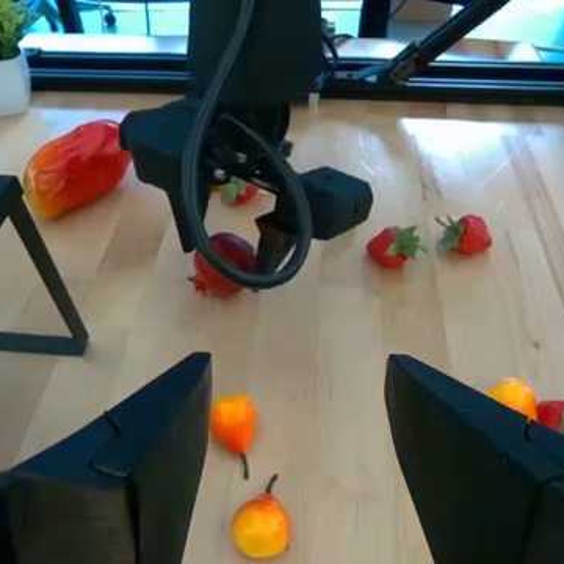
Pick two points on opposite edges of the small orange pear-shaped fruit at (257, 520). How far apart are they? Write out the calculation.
Actual size ~ 2.9 cm
Edges: (233, 528), (285, 512)
Size in the image = sqrt((285 - 233)**2 + (528 - 512)**2) = 54 px
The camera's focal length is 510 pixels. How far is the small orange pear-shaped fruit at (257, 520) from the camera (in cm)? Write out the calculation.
Depth = focal length * actual size / size in the image = 510 * 2.9 / 54 = 27.4 cm
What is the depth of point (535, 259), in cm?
42.5
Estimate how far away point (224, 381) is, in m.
0.355
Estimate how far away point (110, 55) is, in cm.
67.9
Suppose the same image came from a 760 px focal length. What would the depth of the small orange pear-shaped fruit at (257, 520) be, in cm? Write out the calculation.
Depth = focal length * actual size / size in the image = 760 * 2.9 / 54 = 40.8 cm
